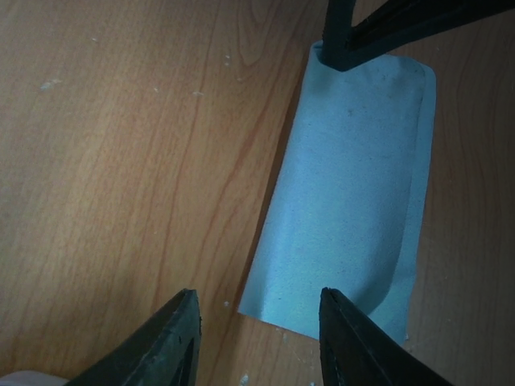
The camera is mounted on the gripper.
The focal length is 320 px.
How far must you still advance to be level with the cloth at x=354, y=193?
59 mm

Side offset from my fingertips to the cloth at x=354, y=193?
43 mm to the right

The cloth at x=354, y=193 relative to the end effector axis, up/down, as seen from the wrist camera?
12 mm up

